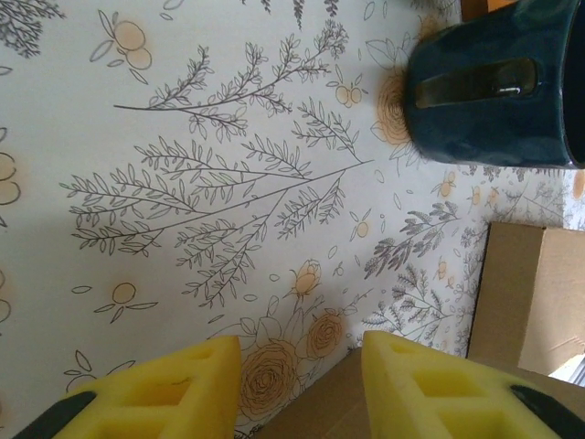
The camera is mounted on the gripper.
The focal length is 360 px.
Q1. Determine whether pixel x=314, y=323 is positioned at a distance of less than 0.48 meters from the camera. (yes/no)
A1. yes

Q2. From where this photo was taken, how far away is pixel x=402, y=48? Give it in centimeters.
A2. approx. 21.3 centimeters

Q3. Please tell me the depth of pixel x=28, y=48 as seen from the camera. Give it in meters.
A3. approx. 0.110 meters

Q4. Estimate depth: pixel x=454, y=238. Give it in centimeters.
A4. approx. 27.8 centimeters

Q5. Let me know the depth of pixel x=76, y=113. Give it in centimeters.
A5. approx. 12.0 centimeters

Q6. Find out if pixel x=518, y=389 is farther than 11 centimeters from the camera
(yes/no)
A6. no

